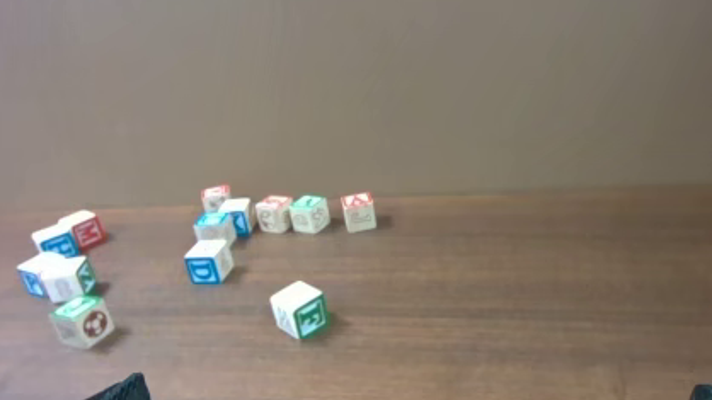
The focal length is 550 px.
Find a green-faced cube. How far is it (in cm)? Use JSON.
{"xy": [68, 278], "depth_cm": 49.9}
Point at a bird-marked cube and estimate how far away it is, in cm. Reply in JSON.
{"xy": [208, 259], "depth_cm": 50.2}
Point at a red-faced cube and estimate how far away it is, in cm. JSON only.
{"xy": [84, 223], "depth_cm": 60.3}
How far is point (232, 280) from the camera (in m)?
0.518
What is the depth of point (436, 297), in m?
0.460
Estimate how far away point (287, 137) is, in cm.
64.5
